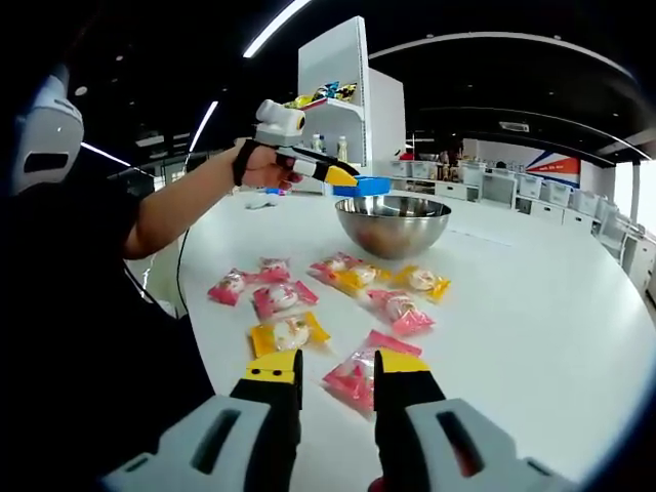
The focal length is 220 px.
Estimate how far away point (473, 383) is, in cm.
12.6
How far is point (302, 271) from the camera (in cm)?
33.7
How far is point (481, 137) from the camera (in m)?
4.977
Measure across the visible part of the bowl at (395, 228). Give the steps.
True size: about 15.7 cm
Edge pixels: (343, 227), (445, 227)
Apparent size = 445 - 343 = 102 px
